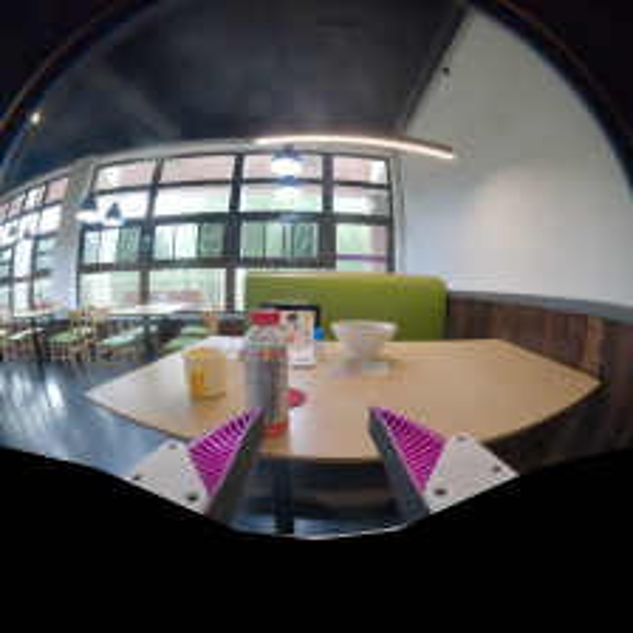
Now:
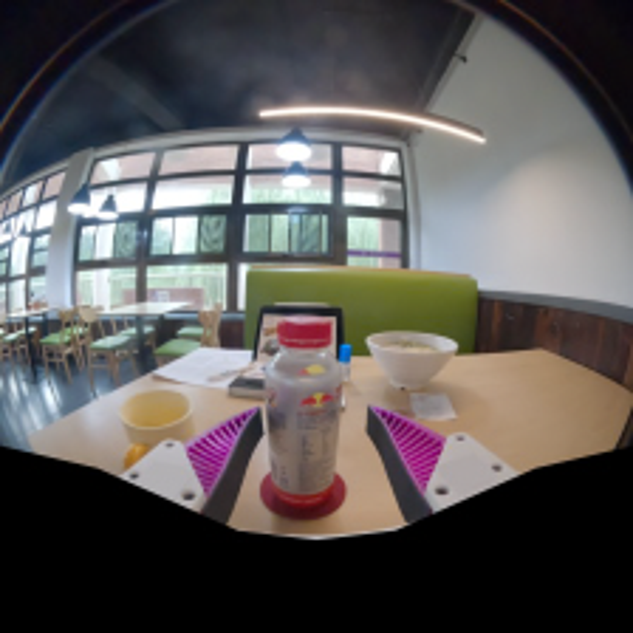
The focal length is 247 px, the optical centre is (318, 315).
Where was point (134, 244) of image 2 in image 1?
[137, 249]
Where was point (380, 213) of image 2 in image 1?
[368, 219]
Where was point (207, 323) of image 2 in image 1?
[209, 323]
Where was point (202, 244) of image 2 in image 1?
[201, 249]
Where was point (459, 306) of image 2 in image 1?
[428, 304]
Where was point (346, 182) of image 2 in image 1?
[335, 190]
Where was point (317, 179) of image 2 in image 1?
[309, 188]
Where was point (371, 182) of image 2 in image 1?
[360, 190]
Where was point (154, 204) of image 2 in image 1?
[156, 211]
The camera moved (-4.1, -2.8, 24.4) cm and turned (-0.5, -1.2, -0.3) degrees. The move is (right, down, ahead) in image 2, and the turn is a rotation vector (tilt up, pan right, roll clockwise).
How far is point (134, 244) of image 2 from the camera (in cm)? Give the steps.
Match in image 1: (137, 249)
Lens distortion: too large to triangulate
Estimated depth ≈ 263.2 cm
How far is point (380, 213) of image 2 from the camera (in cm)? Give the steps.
Match in image 1: (368, 219)
Lens distortion: too large to triangulate
Estimated depth ≈ 303.6 cm
